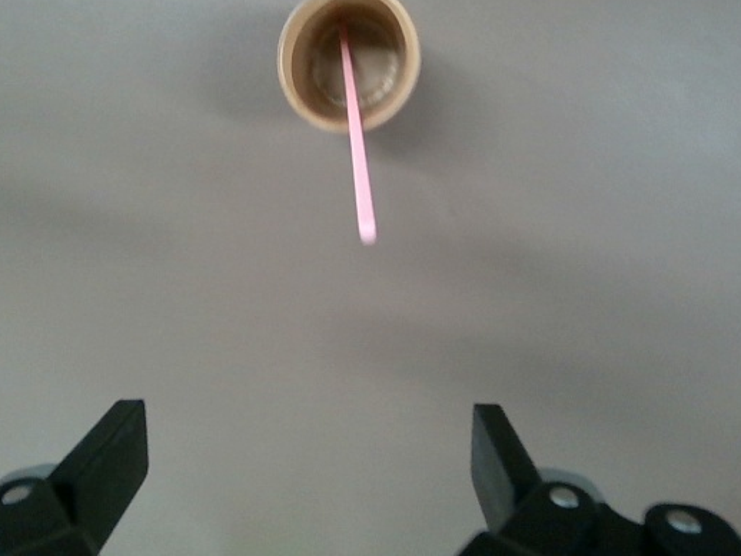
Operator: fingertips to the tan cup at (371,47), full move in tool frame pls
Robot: Right 2.8 centimetres; up 15.6 centimetres; forward 27.4 centimetres.
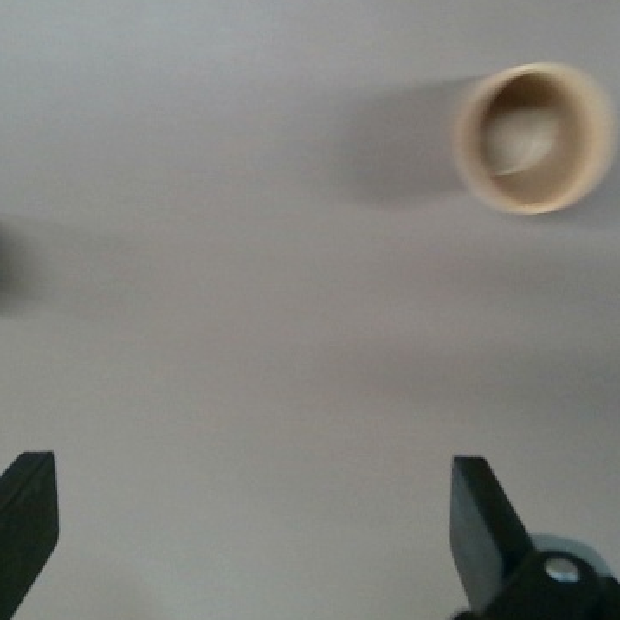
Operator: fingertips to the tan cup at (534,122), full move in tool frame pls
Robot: Right 17.9 centimetres; up 9.8 centimetres; forward 33.2 centimetres.
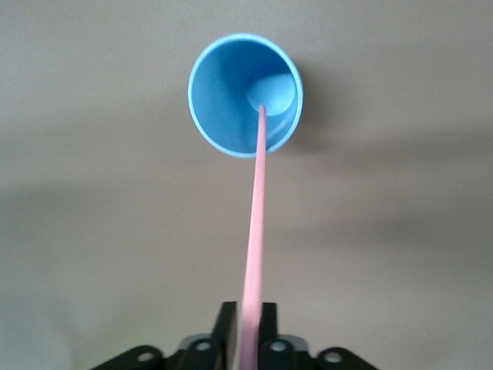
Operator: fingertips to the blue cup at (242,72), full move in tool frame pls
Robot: Left 1.4 centimetres; up 16.1 centimetres; forward 14.4 centimetres.
